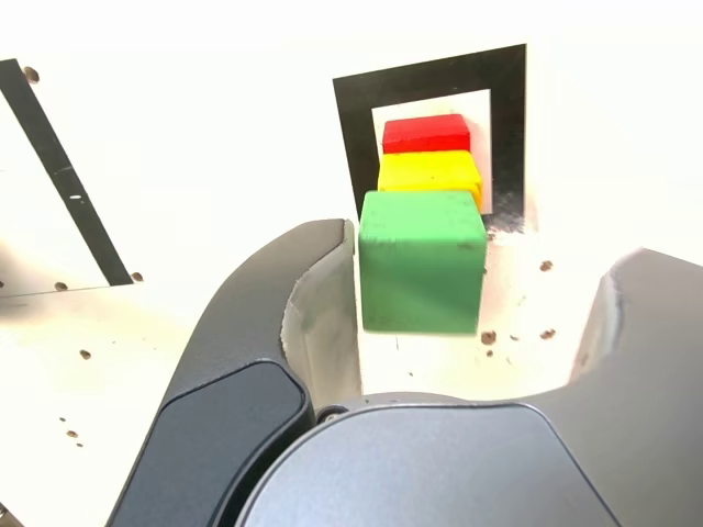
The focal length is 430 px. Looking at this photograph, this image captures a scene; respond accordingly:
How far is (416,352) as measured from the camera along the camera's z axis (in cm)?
31.4

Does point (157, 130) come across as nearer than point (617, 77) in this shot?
No

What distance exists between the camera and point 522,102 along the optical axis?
0.221 metres

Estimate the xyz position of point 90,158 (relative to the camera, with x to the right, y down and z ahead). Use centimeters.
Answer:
(-15.8, -6.5, 26.1)

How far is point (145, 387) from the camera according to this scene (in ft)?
1.193

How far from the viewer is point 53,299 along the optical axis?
32.3 centimetres

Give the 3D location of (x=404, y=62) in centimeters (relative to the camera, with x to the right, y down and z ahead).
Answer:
(2.9, -10.3, 21.7)

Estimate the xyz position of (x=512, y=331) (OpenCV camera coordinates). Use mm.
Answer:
(114, 46, 296)

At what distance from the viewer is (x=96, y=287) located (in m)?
0.313

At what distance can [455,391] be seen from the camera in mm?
330

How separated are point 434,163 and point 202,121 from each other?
138 millimetres

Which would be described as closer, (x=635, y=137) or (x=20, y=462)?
(x=635, y=137)

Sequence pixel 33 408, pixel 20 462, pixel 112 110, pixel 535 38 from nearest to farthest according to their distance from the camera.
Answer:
pixel 535 38 < pixel 112 110 < pixel 33 408 < pixel 20 462

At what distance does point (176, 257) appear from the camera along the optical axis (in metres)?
0.292

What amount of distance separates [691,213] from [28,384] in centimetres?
51.9

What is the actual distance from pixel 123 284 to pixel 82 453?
23.5 cm

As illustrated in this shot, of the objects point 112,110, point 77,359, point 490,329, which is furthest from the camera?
point 77,359

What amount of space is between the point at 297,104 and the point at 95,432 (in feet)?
1.210

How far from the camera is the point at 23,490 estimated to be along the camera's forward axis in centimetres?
47.3

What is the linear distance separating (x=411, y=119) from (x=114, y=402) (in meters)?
0.349

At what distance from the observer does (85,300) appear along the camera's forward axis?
1.052ft

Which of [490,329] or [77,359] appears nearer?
[490,329]

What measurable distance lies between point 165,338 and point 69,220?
0.109 m
